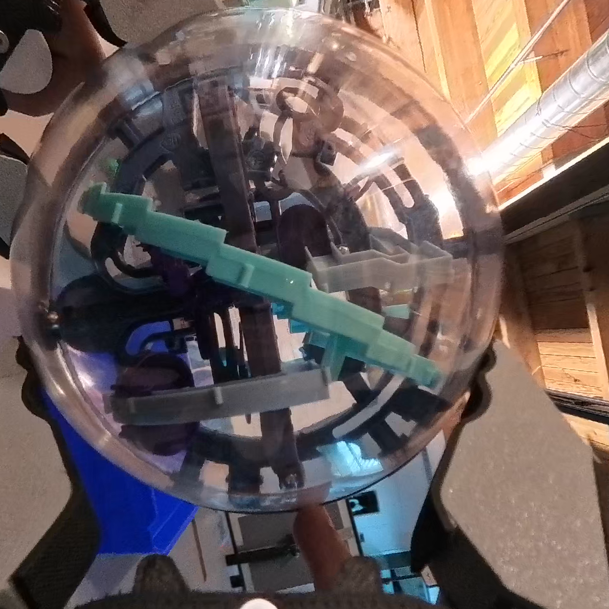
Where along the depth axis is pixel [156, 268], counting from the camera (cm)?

10.0

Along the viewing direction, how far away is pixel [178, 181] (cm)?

10.4

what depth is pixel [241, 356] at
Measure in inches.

3.9

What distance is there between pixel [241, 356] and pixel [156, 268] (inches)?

1.2

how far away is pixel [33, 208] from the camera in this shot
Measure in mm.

102

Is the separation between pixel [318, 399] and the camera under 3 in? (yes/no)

No

